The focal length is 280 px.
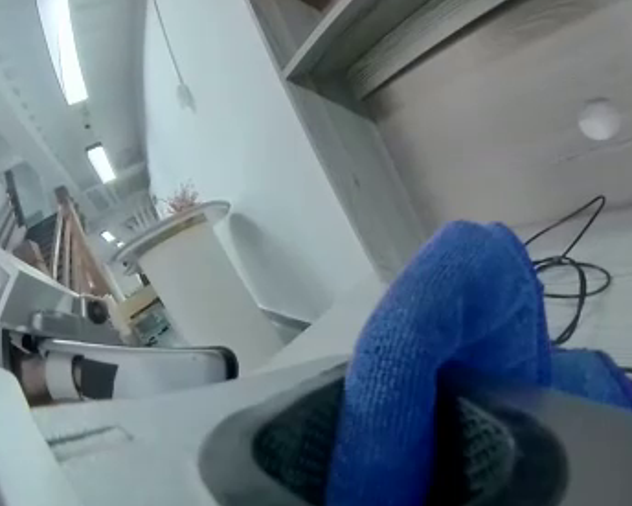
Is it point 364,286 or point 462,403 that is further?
point 364,286

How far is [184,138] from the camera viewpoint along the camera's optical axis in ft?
5.194

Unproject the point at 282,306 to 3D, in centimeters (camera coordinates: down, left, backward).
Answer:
(30.6, 19.9, -163.9)

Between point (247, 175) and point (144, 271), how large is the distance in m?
0.517

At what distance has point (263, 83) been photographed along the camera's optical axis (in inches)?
28.59

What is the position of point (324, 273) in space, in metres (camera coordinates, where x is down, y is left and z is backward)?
(0.073, -0.028, -1.011)

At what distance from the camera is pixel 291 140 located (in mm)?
755

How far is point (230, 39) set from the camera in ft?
2.459

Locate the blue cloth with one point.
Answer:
[436, 367]

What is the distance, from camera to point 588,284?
0.524 ft

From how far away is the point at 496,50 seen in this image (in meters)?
0.229

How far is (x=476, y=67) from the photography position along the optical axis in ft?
0.850

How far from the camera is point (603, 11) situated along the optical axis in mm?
116

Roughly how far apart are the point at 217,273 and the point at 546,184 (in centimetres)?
103.7

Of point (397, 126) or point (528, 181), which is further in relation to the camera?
point (397, 126)

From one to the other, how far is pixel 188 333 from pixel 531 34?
3.904 feet

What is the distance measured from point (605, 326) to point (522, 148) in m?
0.249

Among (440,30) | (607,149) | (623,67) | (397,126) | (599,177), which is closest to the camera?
(623,67)
